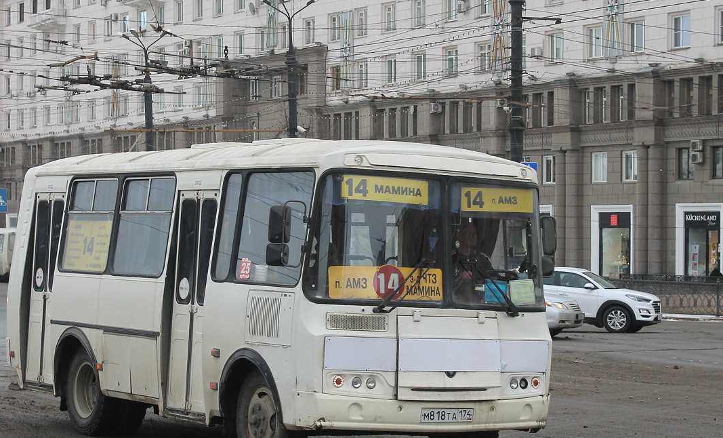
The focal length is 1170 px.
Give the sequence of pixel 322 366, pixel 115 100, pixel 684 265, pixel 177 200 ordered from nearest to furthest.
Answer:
1. pixel 322 366
2. pixel 177 200
3. pixel 684 265
4. pixel 115 100

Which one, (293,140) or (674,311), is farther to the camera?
(674,311)

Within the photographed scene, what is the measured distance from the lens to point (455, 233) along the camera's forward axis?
28.7ft

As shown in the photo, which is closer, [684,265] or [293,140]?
[293,140]

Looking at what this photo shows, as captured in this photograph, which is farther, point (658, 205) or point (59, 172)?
point (658, 205)

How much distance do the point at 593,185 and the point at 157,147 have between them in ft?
93.7

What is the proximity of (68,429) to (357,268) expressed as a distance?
4.34m

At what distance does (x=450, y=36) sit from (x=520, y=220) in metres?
44.0

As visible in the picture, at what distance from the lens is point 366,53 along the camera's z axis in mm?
55953

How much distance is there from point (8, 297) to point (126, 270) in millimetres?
2379

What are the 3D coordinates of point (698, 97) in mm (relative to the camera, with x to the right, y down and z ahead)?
(12824, -4608, 44940)

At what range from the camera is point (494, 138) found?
51475mm

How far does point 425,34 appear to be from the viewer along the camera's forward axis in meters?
53.4

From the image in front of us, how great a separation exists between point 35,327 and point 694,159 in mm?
37166

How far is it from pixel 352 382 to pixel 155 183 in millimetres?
3157

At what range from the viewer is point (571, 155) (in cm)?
4926

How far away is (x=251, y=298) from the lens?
8900mm

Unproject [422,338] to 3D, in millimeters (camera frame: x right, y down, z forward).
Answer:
(438, 859, 8438)

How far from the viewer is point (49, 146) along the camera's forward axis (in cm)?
7864

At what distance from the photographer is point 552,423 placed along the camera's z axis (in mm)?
12097

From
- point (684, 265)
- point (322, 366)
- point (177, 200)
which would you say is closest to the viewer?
point (322, 366)

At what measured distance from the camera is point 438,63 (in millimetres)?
53093

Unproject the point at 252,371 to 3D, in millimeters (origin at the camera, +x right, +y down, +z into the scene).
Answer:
(-832, 1160, 8926)
